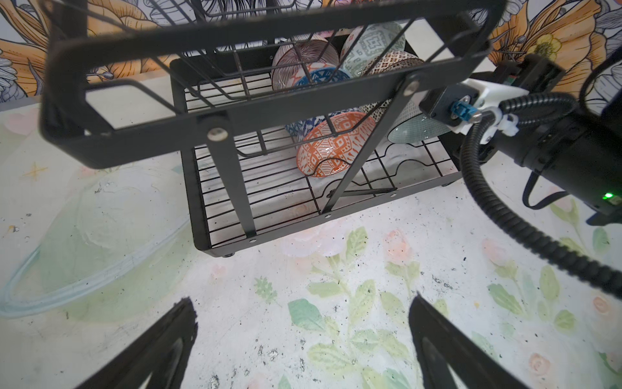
Question: In the gripper frame, how far must I translate up or down so I'm aligned with the dish rack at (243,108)? Report lengths in inches. Format: JSON Positive means down.
Answer: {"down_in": -2.9}

Question: how far ahead along the gripper direction is the dish rack
Report lengths in inches. Format: JSON
Answer: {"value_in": 1.3}

Question: L/R offset to the dish rack from the tips? Report lengths in inches. Format: JSON Use signs: + is left.
Answer: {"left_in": 0.9}

